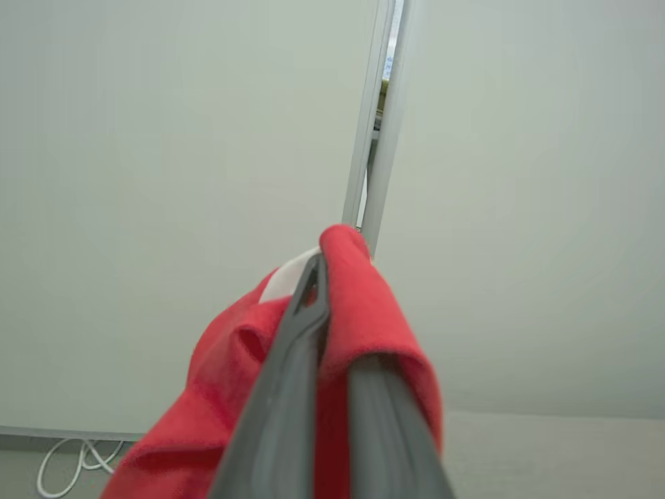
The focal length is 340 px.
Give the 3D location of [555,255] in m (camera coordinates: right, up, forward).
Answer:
(0.504, -0.014, 0.755)

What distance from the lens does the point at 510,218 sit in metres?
0.716

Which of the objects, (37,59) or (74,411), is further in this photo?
(74,411)

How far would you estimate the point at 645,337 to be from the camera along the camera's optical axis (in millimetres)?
860

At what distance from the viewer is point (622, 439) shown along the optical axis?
0.466 m

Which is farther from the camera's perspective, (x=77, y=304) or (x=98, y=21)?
(x=77, y=304)

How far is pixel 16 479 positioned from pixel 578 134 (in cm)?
133.5

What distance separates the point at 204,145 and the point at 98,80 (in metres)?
0.193

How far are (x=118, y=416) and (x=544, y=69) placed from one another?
1.111 metres

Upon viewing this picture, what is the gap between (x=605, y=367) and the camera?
0.864m

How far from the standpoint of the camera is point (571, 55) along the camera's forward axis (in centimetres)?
64.5

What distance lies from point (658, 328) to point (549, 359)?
335 millimetres

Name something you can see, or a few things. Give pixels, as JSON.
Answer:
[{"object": "cloth", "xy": [373, 312]}]

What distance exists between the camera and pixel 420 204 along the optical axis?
2.231 feet

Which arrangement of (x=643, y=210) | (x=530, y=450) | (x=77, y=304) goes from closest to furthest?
(x=530, y=450)
(x=77, y=304)
(x=643, y=210)

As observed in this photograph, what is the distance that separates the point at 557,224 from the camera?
0.735 meters

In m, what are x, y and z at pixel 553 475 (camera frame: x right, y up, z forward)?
(0.257, -0.264, 0.381)

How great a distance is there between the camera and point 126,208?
1.970 ft
